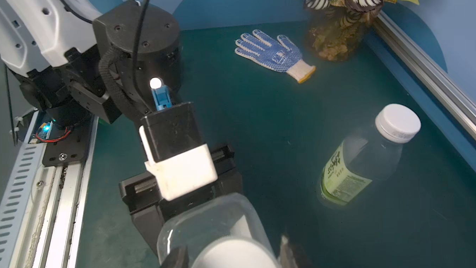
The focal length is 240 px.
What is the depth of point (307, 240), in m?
0.378
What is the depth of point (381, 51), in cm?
65.7
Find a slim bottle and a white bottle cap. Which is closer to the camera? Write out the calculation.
Slim bottle: pixel (365, 158), depth ≈ 30.2 cm
White bottle cap: pixel (398, 123), depth ≈ 26.5 cm
Comparison: 26.5 < 30.2
Closer: white bottle cap
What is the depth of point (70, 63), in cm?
25.9
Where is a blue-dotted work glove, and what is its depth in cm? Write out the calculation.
Location: (273, 55)
Endpoints: (240, 36), (315, 69)
Apparent span = sqrt((315 - 240)^2 + (69 - 36)^2) = 82 px
Actual span ≈ 22.8 cm
Distance from the camera = focal length * actual span / apparent span = 240 * 22.8 / 82 = 66.7 cm
